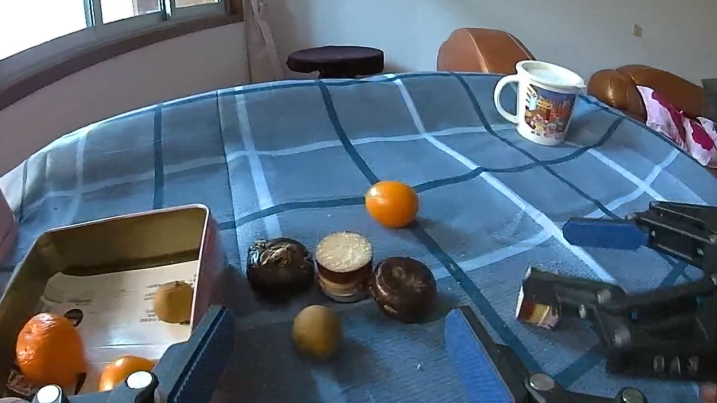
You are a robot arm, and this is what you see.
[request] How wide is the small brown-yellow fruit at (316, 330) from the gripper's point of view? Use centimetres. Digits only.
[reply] 2.6
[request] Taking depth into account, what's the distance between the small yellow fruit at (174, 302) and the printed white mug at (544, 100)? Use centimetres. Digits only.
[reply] 44.5
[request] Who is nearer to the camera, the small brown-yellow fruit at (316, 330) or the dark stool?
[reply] small brown-yellow fruit
